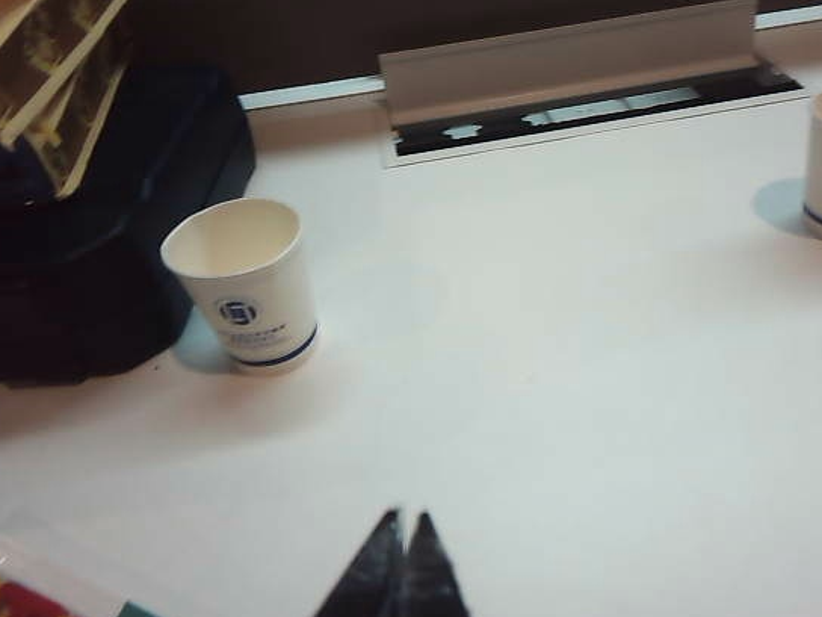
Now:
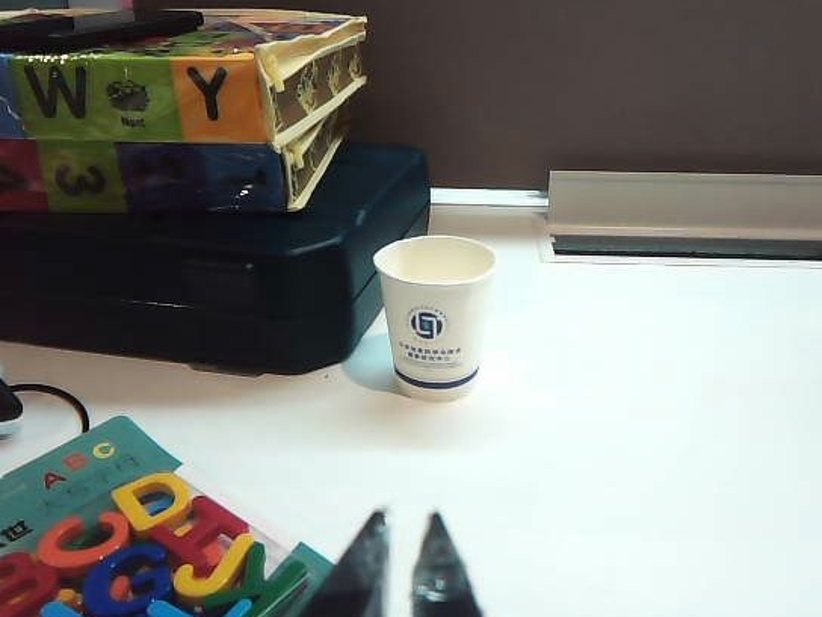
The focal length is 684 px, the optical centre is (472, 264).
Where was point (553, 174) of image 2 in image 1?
[385, 58]
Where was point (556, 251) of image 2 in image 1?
[399, 151]
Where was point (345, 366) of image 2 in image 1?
[175, 350]
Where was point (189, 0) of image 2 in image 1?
out of view
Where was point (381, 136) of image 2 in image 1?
[179, 46]
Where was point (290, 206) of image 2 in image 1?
[59, 193]
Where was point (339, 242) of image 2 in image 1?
[121, 232]
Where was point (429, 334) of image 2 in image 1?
[245, 320]
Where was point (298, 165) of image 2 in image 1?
[53, 143]
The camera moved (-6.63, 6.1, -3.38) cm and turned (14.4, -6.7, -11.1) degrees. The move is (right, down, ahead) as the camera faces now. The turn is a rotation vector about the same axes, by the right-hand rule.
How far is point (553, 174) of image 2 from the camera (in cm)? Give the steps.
Match in image 1: (385, 58)
Lens distortion: small
Without the rotation = (385, 58) rotated by (-14.4, 6.7, 11.1) degrees = (490, 231)
Shift in x = 490 - 553 = -63 px
Pixels from centre = 490 - 472 = 18 px
Depth = (focal length * move right - pixels from centre * move ahead) / shift = (684 * (-6.63) - 18 * (-3.38)) / (-63) = (-4534.92 - (-60.84)) / (-63) = -4474.08 / (-63) = 71.0 cm
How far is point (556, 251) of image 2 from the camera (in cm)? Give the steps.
Match in image 1: (399, 151)
Lens distortion: small
Without the rotation = (399, 151) rotated by (-14.4, 6.7, 11.1) degrees = (486, 319)
Shift in x = 486 - 556 = -70 px
Pixels from centre = 486 - 472 = 14 px
Depth = (focal length * move right - pixels from centre * move ahead) / shift = (684 * (-6.63) - 14 * (-3.38)) / (-70) = (-4534.92 - (-47.32)) / (-70) = -4487.6 / (-70) = 64.1 cm
